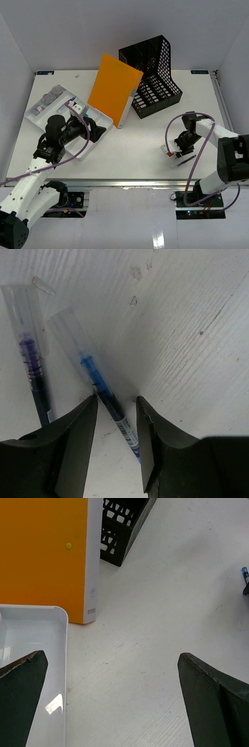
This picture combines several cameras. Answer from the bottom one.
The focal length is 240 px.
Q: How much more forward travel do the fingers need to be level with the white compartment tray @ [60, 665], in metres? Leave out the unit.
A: 0.096
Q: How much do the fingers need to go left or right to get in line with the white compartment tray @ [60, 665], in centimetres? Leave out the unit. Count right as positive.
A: -8.0
